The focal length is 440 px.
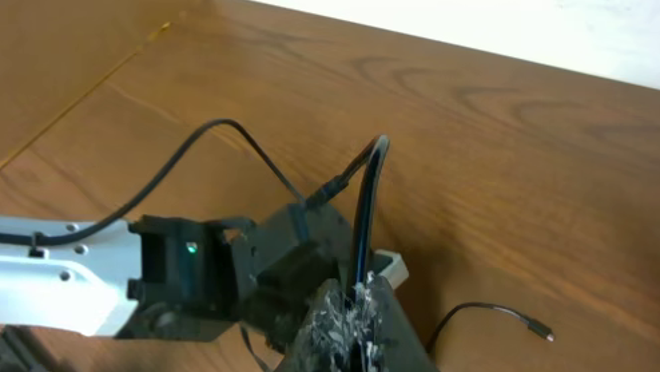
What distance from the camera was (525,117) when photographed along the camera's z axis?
610 mm

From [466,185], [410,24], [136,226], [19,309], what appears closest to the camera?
[19,309]

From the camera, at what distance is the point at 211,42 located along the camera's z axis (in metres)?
0.94

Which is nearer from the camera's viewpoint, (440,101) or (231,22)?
(440,101)

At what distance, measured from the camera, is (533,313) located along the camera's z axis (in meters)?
0.47

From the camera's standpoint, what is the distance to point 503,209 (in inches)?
21.35

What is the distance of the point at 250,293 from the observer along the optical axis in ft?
1.05

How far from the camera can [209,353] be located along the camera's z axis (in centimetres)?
54.6

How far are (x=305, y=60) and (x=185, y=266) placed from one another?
59.4cm

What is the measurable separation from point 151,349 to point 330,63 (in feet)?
1.77

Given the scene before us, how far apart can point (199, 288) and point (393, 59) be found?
1.887ft

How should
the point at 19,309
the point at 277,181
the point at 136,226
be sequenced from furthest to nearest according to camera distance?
1. the point at 277,181
2. the point at 136,226
3. the point at 19,309

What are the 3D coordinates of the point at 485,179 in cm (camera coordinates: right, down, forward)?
(20.9, -0.8, 57.3)

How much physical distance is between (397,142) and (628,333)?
0.36 m

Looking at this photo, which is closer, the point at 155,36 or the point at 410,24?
the point at 410,24

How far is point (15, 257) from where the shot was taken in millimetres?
236

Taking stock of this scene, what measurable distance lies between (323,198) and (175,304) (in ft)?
0.42

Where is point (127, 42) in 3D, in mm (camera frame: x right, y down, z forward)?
(-456, -325, 975)

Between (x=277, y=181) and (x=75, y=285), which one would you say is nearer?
(x=75, y=285)

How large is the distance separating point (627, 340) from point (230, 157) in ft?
1.93

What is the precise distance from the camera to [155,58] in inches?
37.96

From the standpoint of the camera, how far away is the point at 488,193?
1.842 ft

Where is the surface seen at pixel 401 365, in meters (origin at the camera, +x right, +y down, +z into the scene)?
(0.010, 0.026, 0.063)
